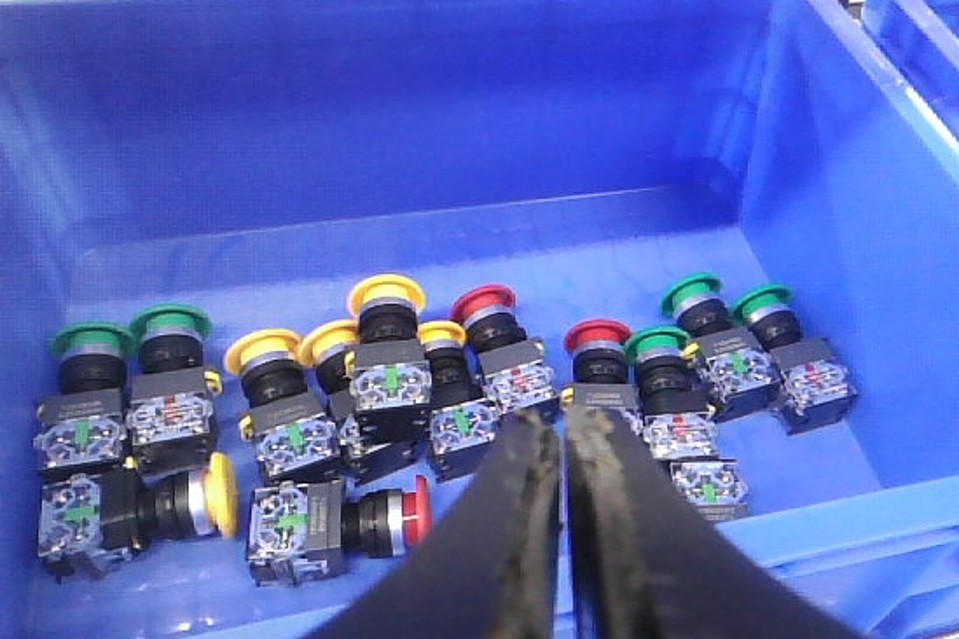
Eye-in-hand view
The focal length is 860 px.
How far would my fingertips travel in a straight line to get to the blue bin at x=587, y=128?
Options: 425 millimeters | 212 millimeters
425 millimeters
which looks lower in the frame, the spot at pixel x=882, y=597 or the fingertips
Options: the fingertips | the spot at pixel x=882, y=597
the spot at pixel x=882, y=597
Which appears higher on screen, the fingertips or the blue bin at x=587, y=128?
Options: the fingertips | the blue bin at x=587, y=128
the blue bin at x=587, y=128
